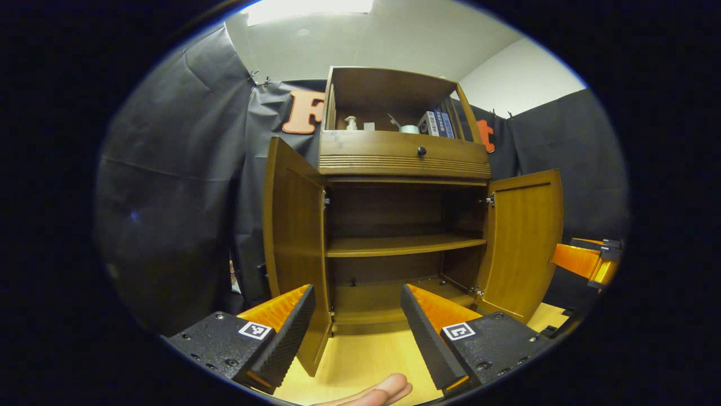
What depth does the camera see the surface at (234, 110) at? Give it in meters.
I'd say 0.536 meters.
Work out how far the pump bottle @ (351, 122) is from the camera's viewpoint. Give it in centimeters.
Maybe 68.6 centimeters.
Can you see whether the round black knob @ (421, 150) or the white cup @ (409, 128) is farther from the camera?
Probably the white cup.
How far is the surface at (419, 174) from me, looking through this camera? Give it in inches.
17.9 inches from the camera.
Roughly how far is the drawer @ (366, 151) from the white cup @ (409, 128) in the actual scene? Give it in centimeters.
Just about 28.6 centimeters.
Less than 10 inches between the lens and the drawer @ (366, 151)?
No
